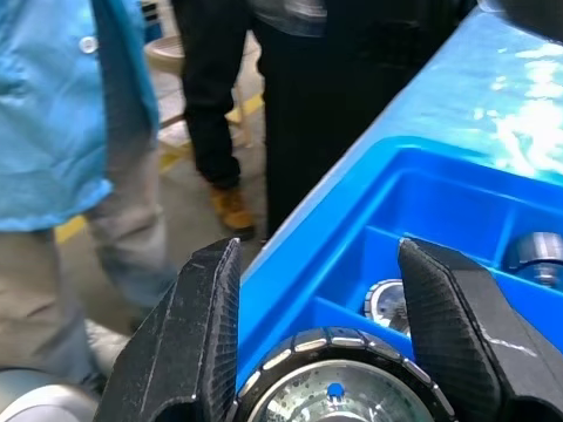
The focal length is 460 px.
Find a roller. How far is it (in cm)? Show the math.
Pixel: (338, 421)
Endpoints: (238, 406), (447, 406)
Size in pixels = 447 − 238 = 209 px
Real size ≈ 3.2 cm
Distance = focal length × real size / size in pixels = 460 × 3.2 / 209 = 7.0 cm
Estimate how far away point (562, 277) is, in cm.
19.1
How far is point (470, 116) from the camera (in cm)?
38.5
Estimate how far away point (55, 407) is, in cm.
30.0
